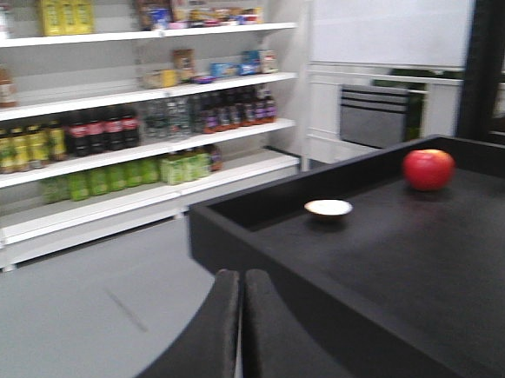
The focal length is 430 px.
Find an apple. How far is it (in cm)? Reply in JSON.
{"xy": [428, 169], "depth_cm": 86.6}
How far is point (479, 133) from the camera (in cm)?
103.9
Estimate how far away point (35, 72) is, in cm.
223.3
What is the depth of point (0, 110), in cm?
200.6
